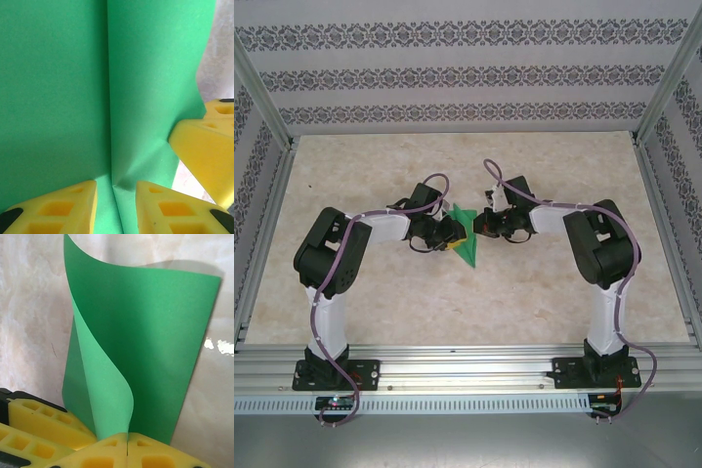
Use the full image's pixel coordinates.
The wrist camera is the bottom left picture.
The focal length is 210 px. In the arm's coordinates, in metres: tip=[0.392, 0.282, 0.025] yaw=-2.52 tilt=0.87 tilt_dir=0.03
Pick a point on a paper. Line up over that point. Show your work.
Paper: pixel (159, 340)
Spot straight below the gripper: (144, 437)
Error right in the picture: about 0.011 m
Error up in the picture: about 0.045 m
Picture right, in the arm's axes = (cos(yaw), sin(yaw)) = (cos(-2.52), sin(-2.52)) = (-0.813, -0.582)
Picture up, in the arm's axes = (-sin(yaw), cos(yaw)) = (0.582, -0.813)
Move = error right * picture right + error up * picture up = 0.011 * (-0.813, -0.582) + 0.045 * (0.582, -0.813) = (0.017, -0.043) m
Goal = tip + move = (0.392, 0.282) + (0.017, -0.043) = (0.409, 0.239) m
Distance to move = sqrt(0.017^2 + (-0.043)^2) = 0.046 m
Lined up already (within 0.02 m)? 0.046 >= 0.02, so no
